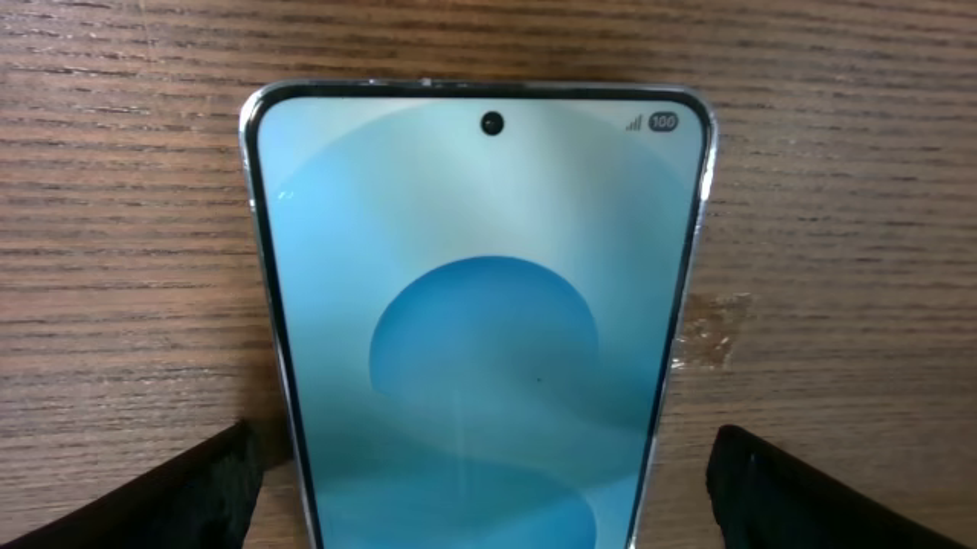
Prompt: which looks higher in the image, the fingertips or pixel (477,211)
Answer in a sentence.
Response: Pixel (477,211) is higher in the image.

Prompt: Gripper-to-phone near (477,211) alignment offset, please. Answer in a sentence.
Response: It needs 0 cm to the left and 5 cm up.

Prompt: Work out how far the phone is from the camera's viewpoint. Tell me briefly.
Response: 8 cm.

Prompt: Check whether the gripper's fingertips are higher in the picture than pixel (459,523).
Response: Yes.

